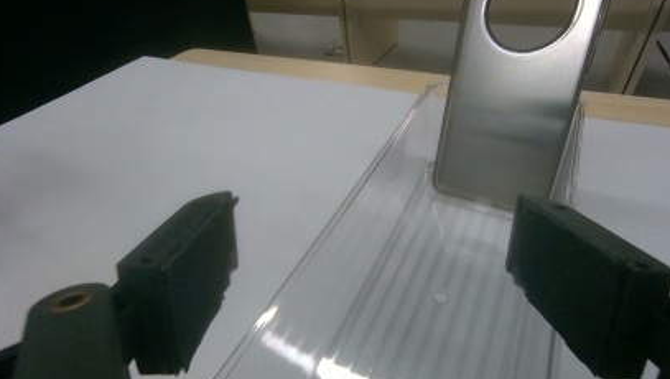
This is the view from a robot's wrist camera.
Which of these is closer to the viewer: the spot at (213, 104) or the spot at (359, 218)? The spot at (359, 218) is closest.
What is the depth value of the spot at (107, 264)? Estimated at 26.9 centimetres.
Tell me the distance between the spot at (48, 175) and the spot at (107, 264). Just about 17.9 centimetres.
Which one is more in the foreground, the spot at (369, 241) or the spot at (246, 111)? Pretty sure it's the spot at (369, 241).
Of the spot at (48, 175) and the spot at (200, 257), which sits deeper in the scene? The spot at (48, 175) sits farther back.
What's the length of the vector from the spot at (359, 218) to the spot at (213, 104)? My estimate is 28.4 centimetres.
